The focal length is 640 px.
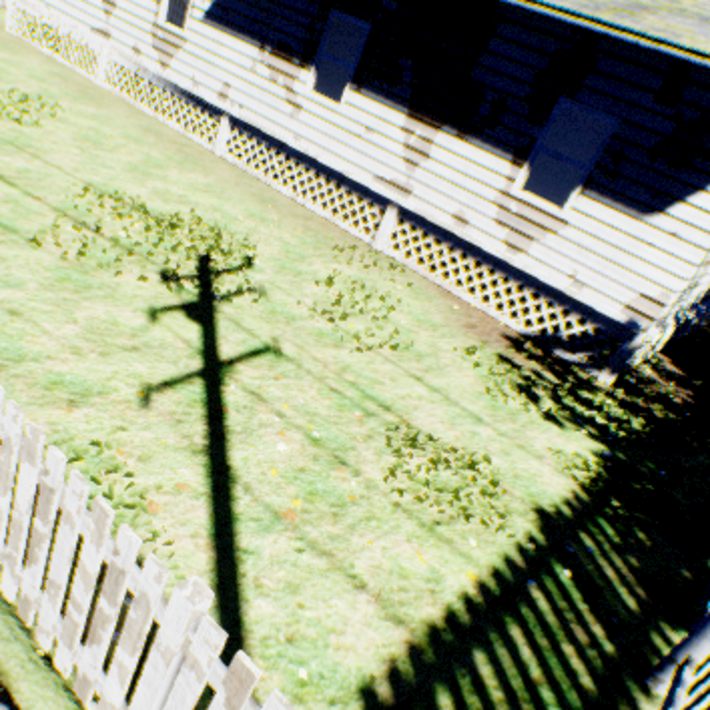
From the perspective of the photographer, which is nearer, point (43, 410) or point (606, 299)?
point (43, 410)

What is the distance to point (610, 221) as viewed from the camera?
1122 centimetres

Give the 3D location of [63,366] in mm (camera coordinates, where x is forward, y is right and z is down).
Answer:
(5675, -2735, 113)

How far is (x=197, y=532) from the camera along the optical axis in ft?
14.9

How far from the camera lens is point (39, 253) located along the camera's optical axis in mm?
7484

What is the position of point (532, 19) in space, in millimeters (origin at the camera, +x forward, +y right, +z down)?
(11530, 2713, -5296)

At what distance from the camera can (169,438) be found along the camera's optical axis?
539 centimetres

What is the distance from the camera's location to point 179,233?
980 cm

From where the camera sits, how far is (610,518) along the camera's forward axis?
24.1 feet

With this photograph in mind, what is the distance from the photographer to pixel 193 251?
9376 millimetres

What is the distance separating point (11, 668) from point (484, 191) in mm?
11030

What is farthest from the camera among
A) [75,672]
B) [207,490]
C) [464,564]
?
[464,564]

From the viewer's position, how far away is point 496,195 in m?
12.1

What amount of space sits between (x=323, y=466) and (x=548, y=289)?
724cm

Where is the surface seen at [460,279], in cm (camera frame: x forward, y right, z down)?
(1414, 207, -147)

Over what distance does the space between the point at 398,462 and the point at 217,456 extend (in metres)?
1.96

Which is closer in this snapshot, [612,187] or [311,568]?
[311,568]

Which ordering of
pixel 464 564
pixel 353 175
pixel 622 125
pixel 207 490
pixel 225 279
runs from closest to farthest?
pixel 207 490, pixel 464 564, pixel 225 279, pixel 622 125, pixel 353 175

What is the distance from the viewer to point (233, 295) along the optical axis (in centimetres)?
870

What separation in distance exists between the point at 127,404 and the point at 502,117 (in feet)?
29.3

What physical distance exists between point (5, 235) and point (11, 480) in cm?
550

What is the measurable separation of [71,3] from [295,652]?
63.8 ft
